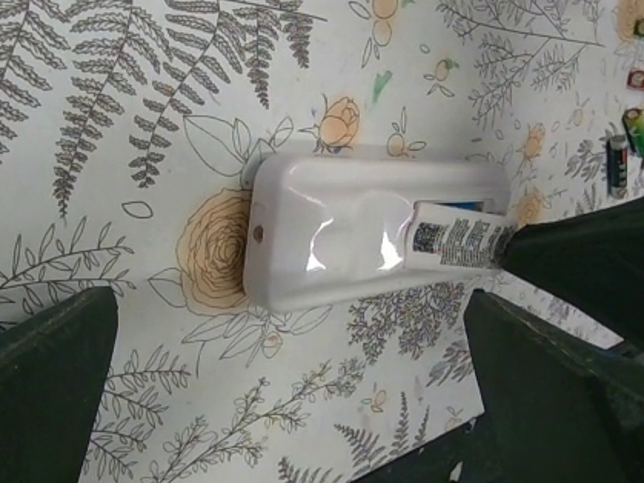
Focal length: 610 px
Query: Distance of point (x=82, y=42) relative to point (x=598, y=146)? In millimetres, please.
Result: 311
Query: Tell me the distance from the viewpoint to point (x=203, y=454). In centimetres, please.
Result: 20.0
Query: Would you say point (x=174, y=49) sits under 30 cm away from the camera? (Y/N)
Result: Y
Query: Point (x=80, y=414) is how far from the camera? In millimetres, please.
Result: 126
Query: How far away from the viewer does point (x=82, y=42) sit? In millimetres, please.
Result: 137
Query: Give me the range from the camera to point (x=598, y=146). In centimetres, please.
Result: 35.8
